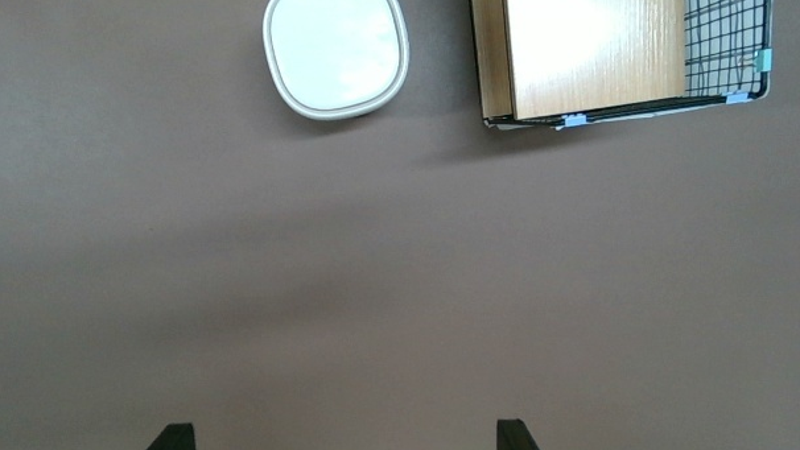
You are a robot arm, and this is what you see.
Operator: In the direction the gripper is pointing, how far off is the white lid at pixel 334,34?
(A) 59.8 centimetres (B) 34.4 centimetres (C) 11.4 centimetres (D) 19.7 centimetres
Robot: (B) 34.4 centimetres
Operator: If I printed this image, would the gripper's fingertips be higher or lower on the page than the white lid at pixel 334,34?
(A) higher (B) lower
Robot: (B) lower
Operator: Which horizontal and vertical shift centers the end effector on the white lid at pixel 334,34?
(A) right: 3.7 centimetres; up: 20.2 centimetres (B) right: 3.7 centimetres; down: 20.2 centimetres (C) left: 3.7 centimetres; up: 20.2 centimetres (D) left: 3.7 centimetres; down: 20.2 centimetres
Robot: (C) left: 3.7 centimetres; up: 20.2 centimetres
